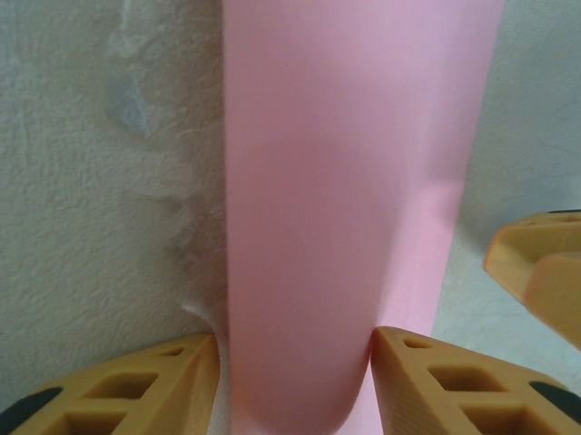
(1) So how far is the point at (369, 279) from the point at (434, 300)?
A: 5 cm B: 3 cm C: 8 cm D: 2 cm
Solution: A
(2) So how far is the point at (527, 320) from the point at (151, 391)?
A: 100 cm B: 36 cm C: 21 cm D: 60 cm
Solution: C
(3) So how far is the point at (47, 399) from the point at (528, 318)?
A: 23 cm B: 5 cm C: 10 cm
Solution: A
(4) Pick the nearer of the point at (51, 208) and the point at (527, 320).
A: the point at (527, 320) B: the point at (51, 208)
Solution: B
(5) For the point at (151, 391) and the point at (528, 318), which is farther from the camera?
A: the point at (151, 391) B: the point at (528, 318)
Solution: B
